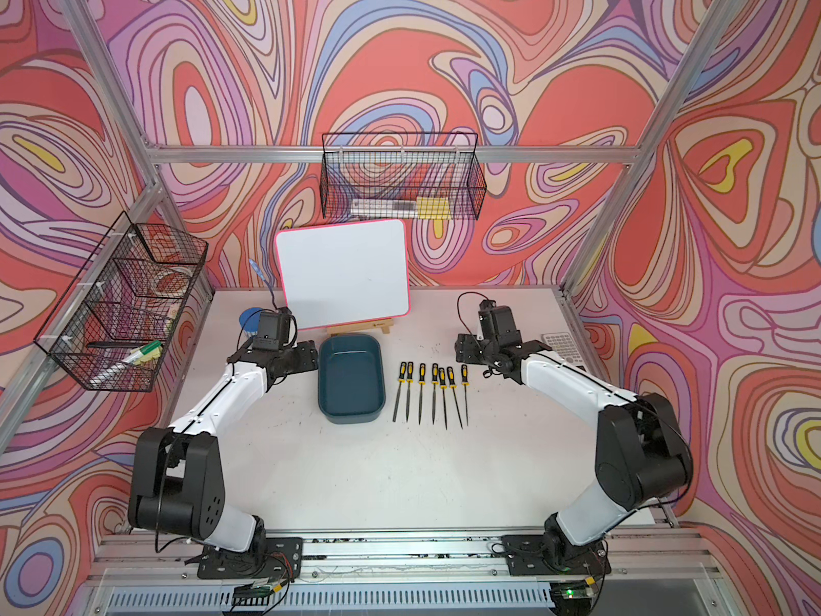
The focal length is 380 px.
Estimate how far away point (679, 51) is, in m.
0.764
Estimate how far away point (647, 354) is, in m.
0.915
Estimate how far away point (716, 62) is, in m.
0.731
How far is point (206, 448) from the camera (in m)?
0.440
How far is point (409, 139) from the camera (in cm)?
91.0
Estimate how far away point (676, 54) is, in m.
0.769
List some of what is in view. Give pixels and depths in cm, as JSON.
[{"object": "yellow item in basket", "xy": [424, 205], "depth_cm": 92.3}, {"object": "wooden board stand", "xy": [385, 325], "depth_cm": 108.5}]
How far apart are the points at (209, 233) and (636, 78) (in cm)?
111.1
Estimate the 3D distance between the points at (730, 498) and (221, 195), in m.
1.303
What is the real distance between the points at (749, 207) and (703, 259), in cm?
11.8
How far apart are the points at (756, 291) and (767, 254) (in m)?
0.064
